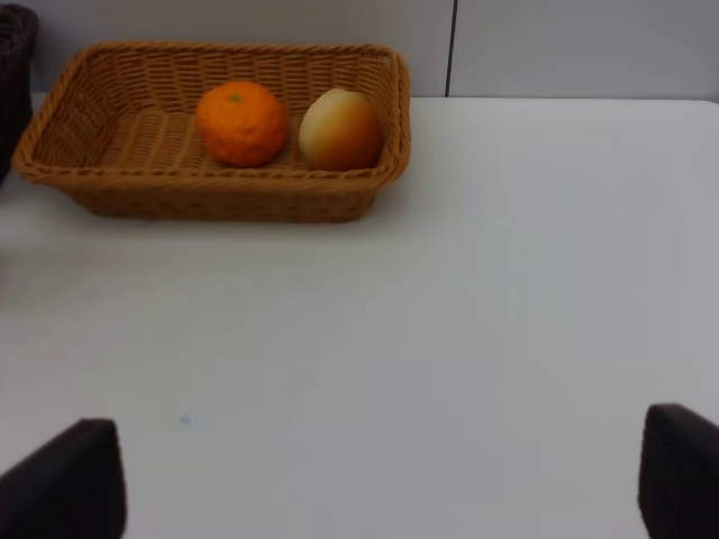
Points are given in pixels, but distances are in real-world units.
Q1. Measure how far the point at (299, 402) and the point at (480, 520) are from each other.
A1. 13.2 cm

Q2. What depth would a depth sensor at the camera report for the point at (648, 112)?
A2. 66.6 cm

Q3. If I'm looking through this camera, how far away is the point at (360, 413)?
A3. 43.3 cm

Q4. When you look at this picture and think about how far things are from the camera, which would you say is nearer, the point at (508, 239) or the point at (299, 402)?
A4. the point at (299, 402)

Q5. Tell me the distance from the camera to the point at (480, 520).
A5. 38.4 cm

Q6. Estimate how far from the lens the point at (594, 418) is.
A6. 43.0 cm

